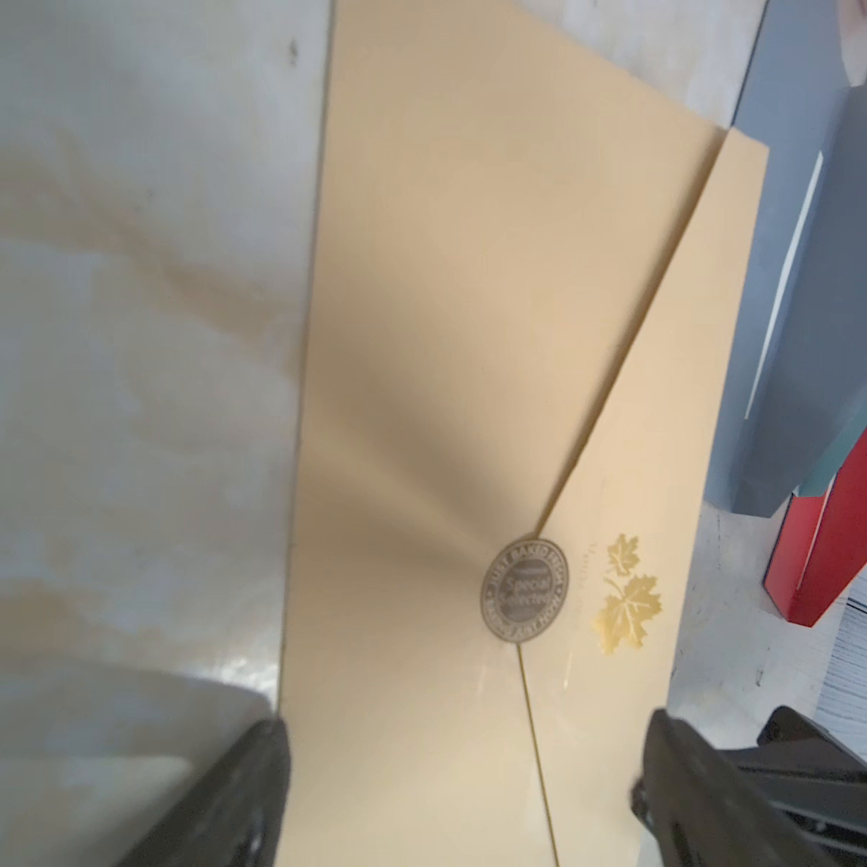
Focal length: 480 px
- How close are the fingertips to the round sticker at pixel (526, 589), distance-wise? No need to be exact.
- 0.04 m
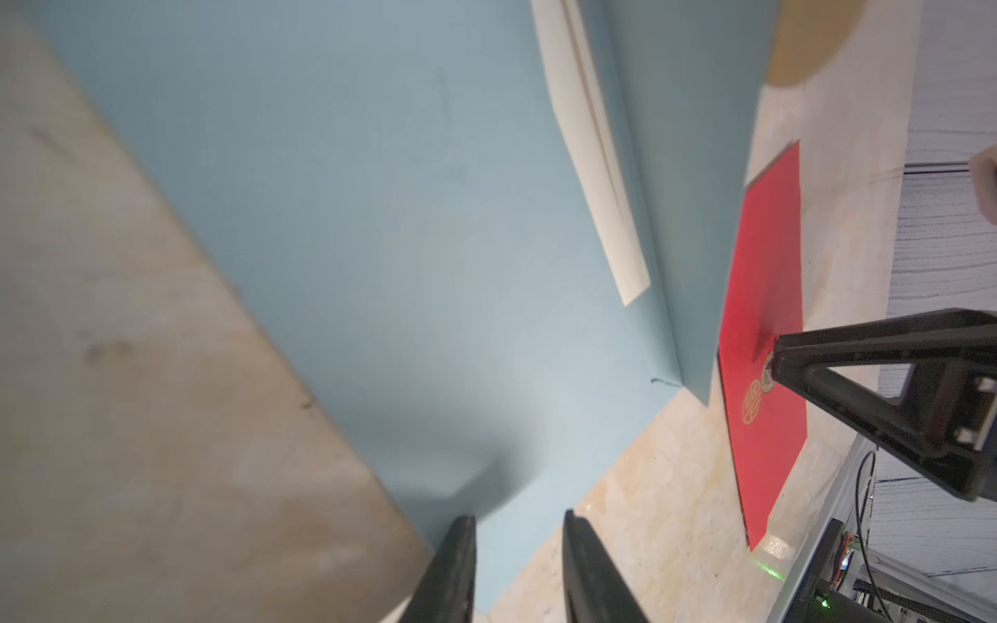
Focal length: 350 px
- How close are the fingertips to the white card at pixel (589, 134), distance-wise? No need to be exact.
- 0.10 m
